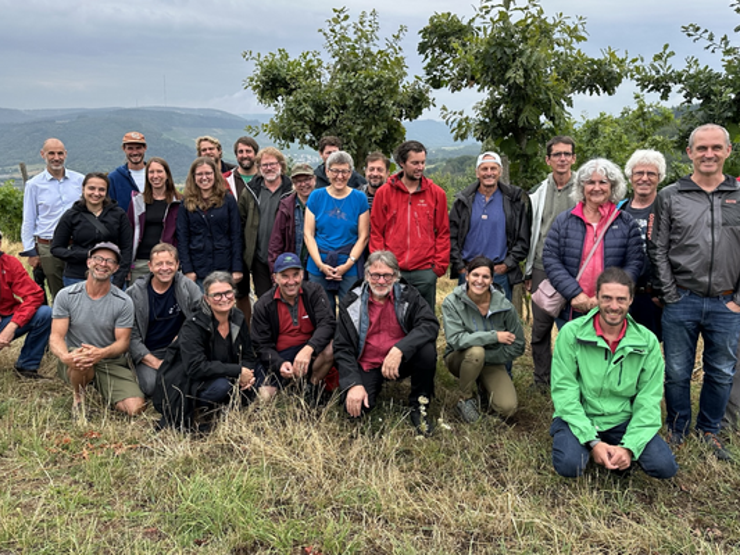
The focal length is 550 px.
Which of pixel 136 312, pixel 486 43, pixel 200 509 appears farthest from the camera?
pixel 486 43

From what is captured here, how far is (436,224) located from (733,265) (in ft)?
8.11

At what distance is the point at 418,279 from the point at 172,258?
230 cm

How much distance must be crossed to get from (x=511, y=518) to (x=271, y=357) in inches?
98.0

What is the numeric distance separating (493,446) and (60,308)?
12.9 ft

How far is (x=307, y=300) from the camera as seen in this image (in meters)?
5.04

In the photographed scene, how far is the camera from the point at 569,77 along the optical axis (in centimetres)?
685

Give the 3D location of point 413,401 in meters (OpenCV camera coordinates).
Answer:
(0.38, 1.10, 4.86)

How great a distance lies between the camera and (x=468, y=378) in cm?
481

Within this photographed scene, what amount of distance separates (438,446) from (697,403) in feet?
9.39

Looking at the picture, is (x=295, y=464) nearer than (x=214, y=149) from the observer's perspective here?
Yes

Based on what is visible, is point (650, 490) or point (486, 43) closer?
point (650, 490)

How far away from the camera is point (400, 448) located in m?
4.28

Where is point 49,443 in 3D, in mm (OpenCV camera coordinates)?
(-2481, 1284, 4314)

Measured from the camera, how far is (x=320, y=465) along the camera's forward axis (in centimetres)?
385

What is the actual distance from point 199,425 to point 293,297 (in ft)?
4.42

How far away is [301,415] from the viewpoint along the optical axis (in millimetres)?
4692

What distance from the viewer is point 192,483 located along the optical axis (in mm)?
3630

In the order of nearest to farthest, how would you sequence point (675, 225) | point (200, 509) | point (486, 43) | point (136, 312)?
point (200, 509) → point (675, 225) → point (136, 312) → point (486, 43)

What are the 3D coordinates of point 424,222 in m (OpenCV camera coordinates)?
(0.52, -0.52, 5.25)

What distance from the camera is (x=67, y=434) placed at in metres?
4.45

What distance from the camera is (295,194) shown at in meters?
5.93

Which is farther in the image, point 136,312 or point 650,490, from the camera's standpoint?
point 136,312
